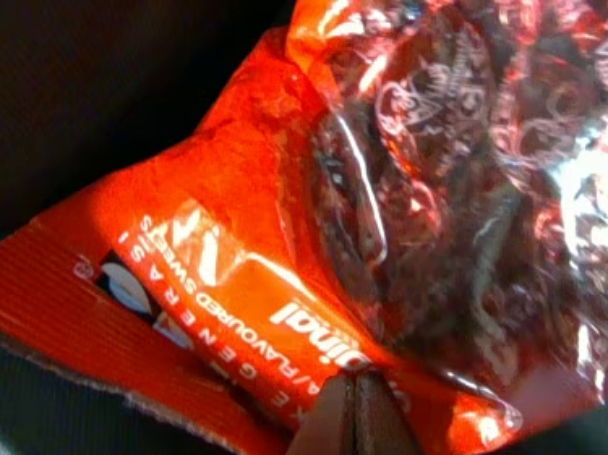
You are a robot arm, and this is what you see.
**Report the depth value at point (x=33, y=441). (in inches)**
3.7 in

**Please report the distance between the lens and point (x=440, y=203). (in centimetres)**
8.8 cm

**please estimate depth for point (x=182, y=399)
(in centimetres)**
10.8 cm

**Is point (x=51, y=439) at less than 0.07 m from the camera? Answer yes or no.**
no

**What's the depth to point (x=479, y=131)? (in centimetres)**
8.5 cm

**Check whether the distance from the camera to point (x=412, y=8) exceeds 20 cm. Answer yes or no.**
no

